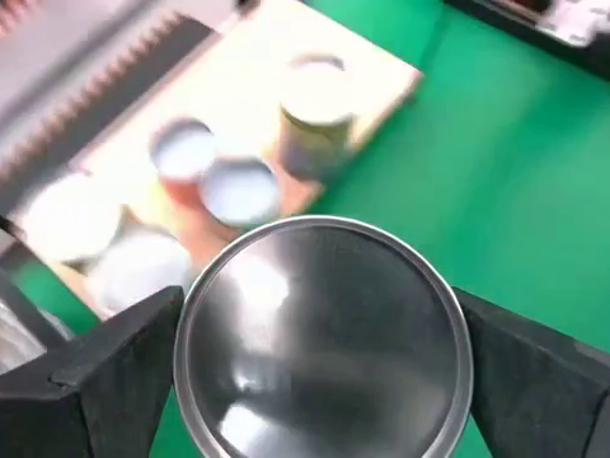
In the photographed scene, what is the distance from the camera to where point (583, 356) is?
0.071 m

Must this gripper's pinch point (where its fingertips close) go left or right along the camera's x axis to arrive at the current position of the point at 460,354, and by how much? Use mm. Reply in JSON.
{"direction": "right", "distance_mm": 33}

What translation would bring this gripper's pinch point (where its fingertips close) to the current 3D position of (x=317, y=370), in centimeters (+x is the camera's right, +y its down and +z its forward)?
(0.1, 1.4, -1.1)

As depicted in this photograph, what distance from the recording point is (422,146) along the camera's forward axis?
46.7 cm

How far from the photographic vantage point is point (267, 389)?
0.319 feet

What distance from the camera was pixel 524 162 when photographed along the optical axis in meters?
0.464

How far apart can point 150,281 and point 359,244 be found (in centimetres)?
19.1

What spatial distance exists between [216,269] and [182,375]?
0.090 feet

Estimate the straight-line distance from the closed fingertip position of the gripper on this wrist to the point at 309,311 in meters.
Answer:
0.007

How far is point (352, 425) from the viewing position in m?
0.094

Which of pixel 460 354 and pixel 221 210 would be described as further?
pixel 221 210

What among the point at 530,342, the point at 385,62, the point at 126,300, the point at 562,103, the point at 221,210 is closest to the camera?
the point at 530,342

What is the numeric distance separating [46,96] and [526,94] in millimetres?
1621

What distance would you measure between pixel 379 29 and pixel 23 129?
4.754ft

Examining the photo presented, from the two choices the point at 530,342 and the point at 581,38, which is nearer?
the point at 530,342

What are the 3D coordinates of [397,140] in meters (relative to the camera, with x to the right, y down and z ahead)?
(0.102, -0.098, 0.469)

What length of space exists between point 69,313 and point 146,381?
14.64 inches

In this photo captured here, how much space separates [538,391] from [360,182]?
0.384 meters

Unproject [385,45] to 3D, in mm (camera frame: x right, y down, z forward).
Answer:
(99, -227, 519)

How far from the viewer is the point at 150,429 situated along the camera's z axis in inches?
3.20

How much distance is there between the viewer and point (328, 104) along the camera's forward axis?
311 millimetres

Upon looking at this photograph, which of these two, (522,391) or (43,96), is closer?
(522,391)

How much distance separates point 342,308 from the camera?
10.3cm

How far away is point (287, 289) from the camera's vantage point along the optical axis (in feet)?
0.345

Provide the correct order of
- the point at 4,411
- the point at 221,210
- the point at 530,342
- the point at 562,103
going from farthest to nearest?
1. the point at 562,103
2. the point at 221,210
3. the point at 530,342
4. the point at 4,411

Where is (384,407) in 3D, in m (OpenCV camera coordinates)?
(0.018, 0.041, 0.095)

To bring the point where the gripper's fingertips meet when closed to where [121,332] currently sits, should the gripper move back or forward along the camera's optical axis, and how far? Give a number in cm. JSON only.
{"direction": "back", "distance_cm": 3.6}
